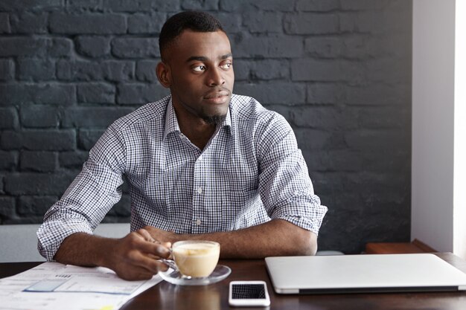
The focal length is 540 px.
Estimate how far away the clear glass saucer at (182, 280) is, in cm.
105.7
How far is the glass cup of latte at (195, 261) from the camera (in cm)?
105.4
